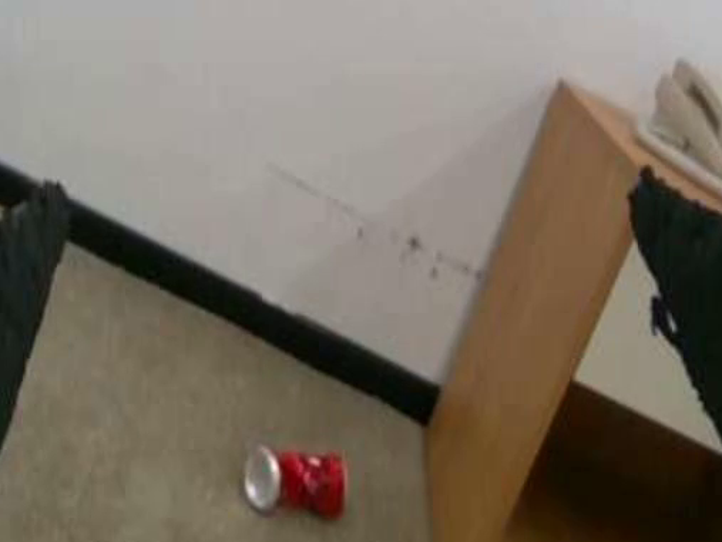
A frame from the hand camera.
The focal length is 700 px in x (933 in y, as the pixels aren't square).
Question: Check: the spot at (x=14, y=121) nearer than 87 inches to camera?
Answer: Yes

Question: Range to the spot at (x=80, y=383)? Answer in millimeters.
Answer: 818 millimeters

